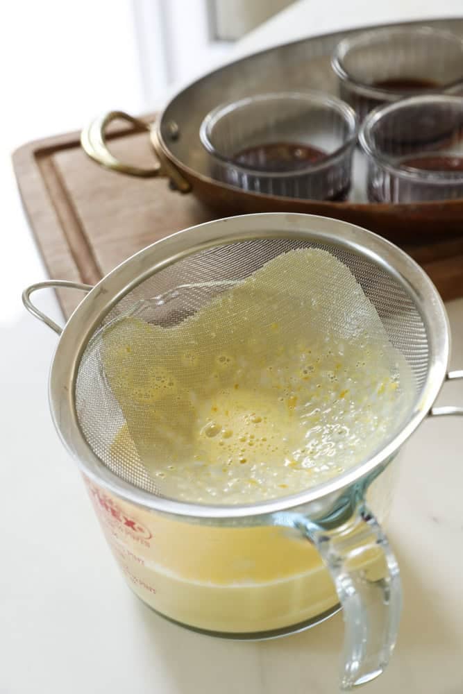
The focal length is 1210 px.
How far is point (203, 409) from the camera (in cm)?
58.6
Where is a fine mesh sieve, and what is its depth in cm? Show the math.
Location: (200, 292)
Opposite edges: (78, 378), (402, 284)
Apparent size = sqrt((402 - 78)**2 + (378 - 284)**2) = 337 px
Physical size ~ 16.1 cm
Distance from the camera = focal length * physical size / apparent size = 1210 * 16.1 / 337 = 57.8 cm
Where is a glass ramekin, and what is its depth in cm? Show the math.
Location: (283, 144)
Opposite edges: (200, 136), (352, 150)
Apparent size = sqrt((352 - 200)**2 + (150 - 136)**2) = 153 px
Physical size ~ 10.2 cm
Distance from the camera = focal length * physical size / apparent size = 1210 * 10.2 / 153 = 80.7 cm
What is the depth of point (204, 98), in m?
0.829
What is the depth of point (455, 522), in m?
0.582
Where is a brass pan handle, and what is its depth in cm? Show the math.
Location: (114, 164)
Opposite edges: (85, 128), (190, 186)
Apparent size = sqrt((190 - 85)**2 + (186 - 128)**2) = 120 px
Physical size ~ 7.3 cm
Distance from the camera = focal length * physical size / apparent size = 1210 * 7.3 / 120 = 73.6 cm
